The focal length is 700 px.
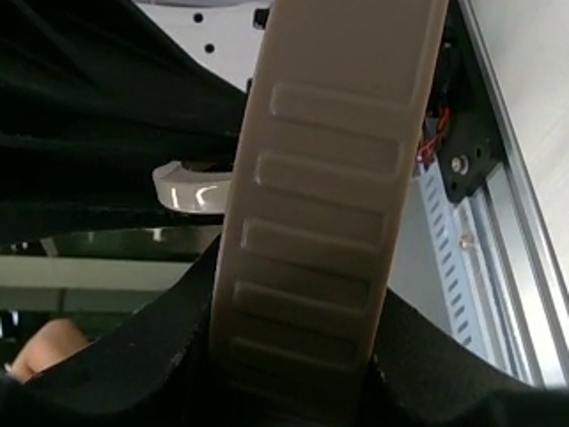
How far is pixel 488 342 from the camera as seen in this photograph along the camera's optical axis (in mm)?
88

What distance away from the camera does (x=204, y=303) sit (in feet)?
0.349

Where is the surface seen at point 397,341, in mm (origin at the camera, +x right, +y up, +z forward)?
(16, -17, 98)

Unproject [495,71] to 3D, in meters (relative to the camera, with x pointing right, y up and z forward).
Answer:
(0.144, 0.096, 0.462)

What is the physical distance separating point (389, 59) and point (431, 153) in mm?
468

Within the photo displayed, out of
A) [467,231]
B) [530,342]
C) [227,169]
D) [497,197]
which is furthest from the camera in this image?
[467,231]

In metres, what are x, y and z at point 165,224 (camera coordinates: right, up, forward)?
(-0.025, -0.002, 0.146)

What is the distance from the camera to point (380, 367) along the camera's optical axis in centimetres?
9.2

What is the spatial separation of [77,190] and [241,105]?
0.123ft

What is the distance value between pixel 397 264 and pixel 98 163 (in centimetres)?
6.5

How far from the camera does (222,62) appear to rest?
0.459 meters

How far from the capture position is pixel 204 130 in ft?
0.439

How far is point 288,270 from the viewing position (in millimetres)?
85

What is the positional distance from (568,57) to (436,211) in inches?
7.18

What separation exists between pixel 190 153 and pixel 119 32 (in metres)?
0.040

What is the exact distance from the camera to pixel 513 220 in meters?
0.435

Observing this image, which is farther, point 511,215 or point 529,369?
point 511,215

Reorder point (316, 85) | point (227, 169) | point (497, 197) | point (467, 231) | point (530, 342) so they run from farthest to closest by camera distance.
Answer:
point (467, 231) > point (497, 197) > point (530, 342) > point (227, 169) > point (316, 85)

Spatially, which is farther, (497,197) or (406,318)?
(497,197)

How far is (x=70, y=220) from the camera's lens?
0.467 feet

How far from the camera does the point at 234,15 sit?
1.539 feet

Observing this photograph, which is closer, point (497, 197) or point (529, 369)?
point (529, 369)

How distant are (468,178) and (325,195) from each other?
0.413m
